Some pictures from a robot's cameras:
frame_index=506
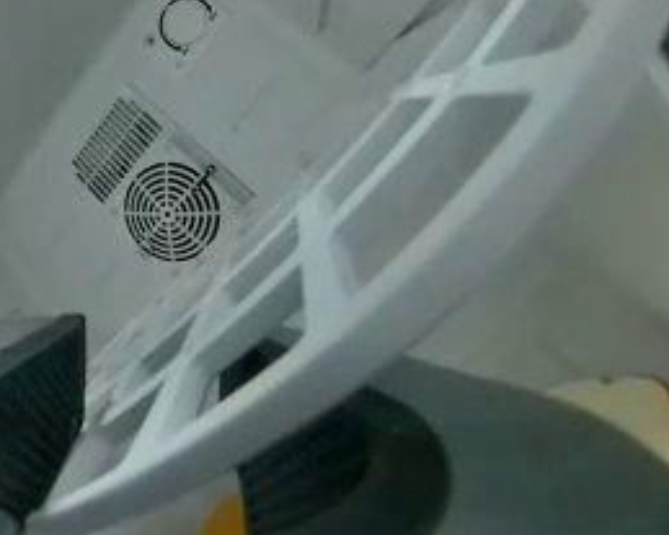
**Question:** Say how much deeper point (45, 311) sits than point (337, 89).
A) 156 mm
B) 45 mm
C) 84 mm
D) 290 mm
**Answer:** B

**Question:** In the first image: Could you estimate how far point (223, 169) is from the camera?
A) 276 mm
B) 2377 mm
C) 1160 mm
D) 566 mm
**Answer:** A

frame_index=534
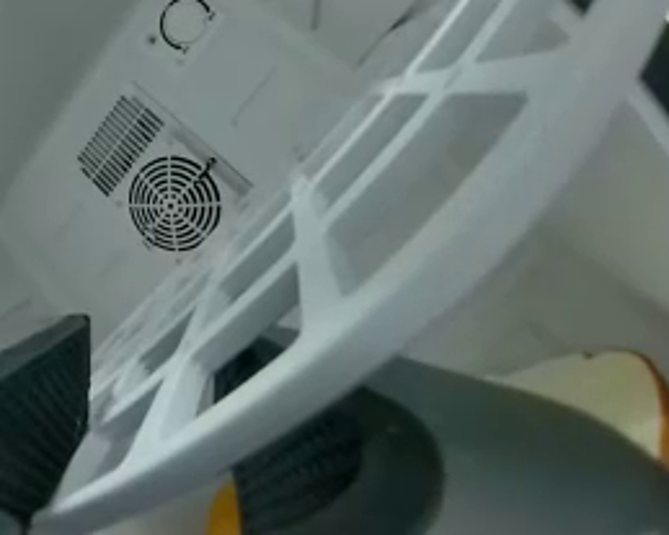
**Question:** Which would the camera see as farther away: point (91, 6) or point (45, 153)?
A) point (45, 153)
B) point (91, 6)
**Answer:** A

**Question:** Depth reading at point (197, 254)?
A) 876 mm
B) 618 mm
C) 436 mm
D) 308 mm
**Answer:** D

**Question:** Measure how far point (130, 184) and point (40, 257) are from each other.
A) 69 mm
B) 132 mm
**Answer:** B

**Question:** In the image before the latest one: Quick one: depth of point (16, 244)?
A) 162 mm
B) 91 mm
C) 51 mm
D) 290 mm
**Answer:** D

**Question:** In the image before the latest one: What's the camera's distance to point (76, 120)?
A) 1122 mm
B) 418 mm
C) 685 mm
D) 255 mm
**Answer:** D

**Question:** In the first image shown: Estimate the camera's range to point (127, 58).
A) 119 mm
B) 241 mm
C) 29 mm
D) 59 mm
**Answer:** B

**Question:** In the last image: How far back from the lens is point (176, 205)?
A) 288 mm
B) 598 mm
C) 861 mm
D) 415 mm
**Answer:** A

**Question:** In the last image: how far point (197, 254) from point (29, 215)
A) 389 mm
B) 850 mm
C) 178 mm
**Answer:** C

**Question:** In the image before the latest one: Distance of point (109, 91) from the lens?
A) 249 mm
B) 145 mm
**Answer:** A

